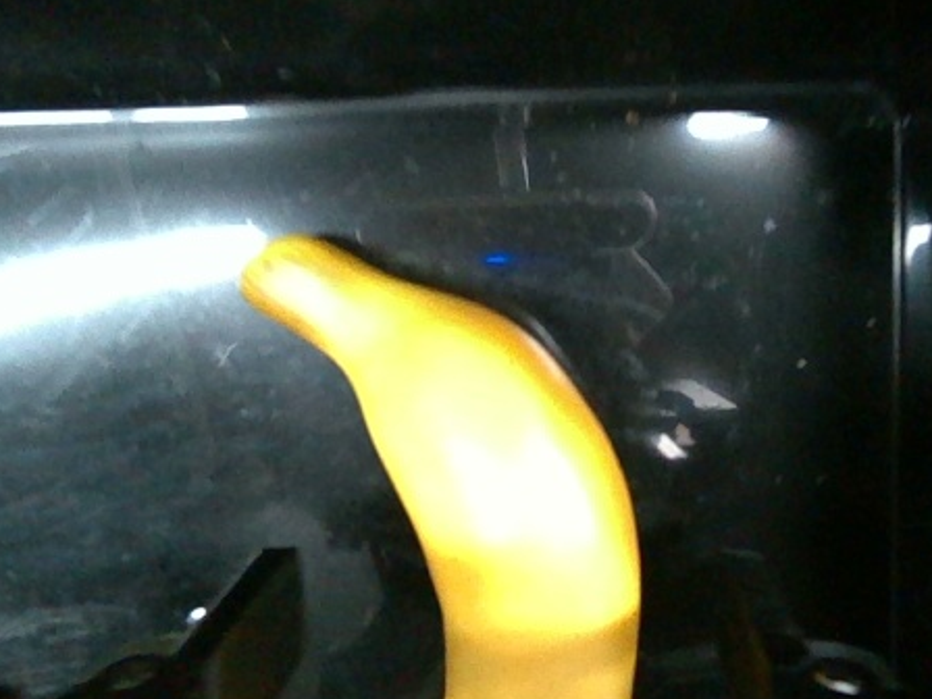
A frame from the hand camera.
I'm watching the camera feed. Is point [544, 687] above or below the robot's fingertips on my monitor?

below

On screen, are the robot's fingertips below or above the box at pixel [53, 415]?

below

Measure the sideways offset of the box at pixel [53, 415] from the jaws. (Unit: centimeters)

left: 9.4

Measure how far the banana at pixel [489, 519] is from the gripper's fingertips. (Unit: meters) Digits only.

0.041

